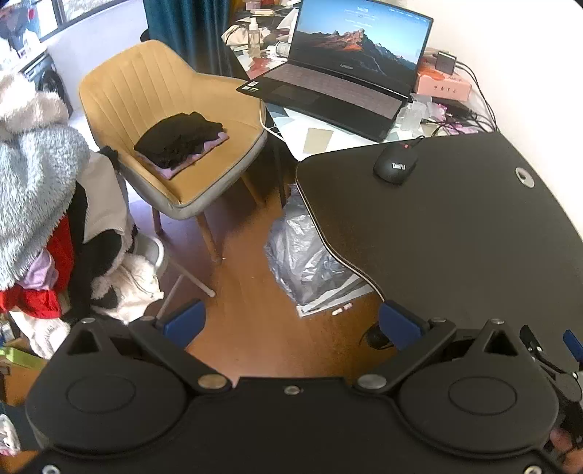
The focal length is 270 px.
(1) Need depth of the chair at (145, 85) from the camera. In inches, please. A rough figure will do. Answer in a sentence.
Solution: It's roughly 31 inches from the lens.
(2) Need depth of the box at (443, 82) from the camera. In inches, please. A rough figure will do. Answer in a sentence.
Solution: It's roughly 22 inches from the lens.
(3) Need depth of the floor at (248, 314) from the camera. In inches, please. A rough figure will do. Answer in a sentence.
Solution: It's roughly 41 inches from the lens.
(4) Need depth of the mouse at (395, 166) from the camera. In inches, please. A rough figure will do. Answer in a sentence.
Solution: It's roughly 16 inches from the lens.
